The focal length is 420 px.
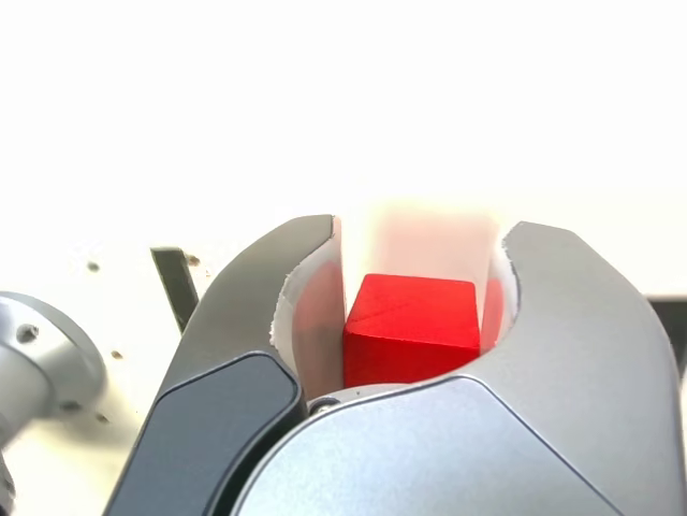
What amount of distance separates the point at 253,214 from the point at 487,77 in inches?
4.93

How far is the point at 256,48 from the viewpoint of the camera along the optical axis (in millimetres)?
179

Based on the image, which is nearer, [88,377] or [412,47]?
[412,47]

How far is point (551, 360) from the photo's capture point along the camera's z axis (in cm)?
6.3

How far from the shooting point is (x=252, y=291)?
0.285 feet

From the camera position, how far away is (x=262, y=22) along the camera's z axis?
173 millimetres

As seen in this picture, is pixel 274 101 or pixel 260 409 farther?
pixel 274 101

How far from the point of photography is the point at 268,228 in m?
0.218

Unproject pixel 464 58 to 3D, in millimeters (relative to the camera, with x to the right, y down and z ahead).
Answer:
(51, -82, 170)

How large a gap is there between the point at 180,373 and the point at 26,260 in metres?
0.239

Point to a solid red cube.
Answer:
(413,329)

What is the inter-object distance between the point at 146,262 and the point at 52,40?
11.5 centimetres

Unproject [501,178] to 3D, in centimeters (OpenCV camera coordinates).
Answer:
(7.4, -3.6, 19.1)

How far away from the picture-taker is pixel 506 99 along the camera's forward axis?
0.175 m

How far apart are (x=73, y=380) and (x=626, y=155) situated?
13.18 inches

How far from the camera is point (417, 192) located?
0.199m

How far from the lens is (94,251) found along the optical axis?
0.783ft

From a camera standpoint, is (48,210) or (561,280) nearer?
(561,280)
